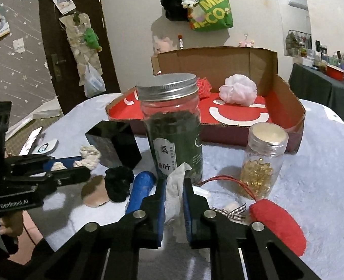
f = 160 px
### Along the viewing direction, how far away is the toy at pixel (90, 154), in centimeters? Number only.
16.4

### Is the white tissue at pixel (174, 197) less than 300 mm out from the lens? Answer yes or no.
yes

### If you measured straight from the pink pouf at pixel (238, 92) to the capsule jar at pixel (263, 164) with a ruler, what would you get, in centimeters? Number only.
25.2

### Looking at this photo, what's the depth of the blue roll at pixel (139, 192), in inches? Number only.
6.7

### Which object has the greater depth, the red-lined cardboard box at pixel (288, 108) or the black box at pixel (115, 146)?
red-lined cardboard box

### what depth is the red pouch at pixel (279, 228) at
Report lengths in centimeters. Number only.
9.1

